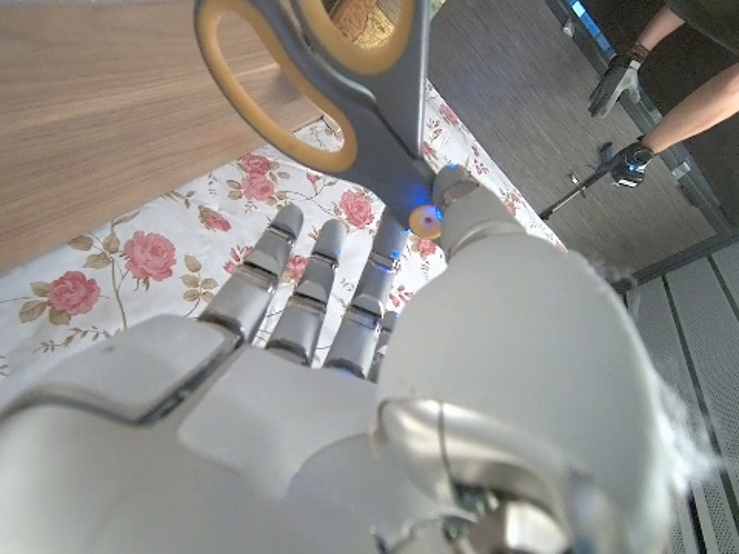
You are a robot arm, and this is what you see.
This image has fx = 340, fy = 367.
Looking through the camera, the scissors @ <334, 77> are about 11.3 centimetres away.
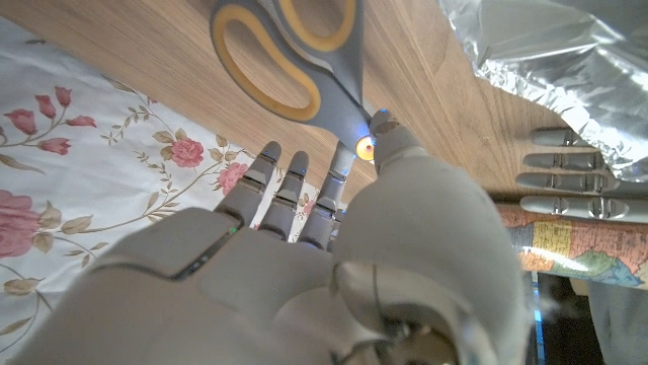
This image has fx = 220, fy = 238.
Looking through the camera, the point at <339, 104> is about 12.9 centimetres away.
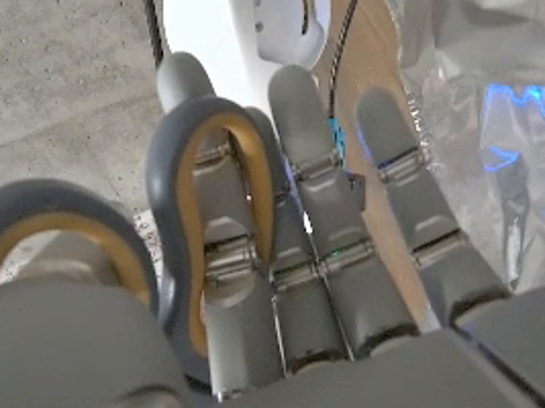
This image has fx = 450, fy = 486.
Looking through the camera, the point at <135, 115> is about 101.4 centimetres away.
